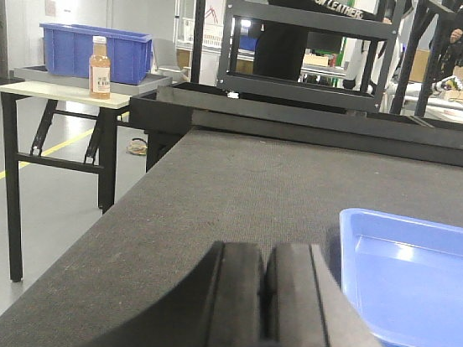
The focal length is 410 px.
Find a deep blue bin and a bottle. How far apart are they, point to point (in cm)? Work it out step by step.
Deep blue bin: at (68, 42), depth ≈ 143.5 cm
Bottle: at (100, 62), depth ≈ 131.5 cm
Offset in the image plane ≈ 18.5 cm
Depth offset = 143.5 − 131.5 = 12.0 cm
Total distance = √(offset in the image plane² + depth offset²) = √(18.5² + 12.0²) = 22.1 cm
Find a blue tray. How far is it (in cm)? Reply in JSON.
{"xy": [444, 292], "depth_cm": 44.3}
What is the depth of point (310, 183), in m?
0.723
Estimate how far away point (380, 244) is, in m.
0.527
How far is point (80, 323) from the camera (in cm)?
32.3
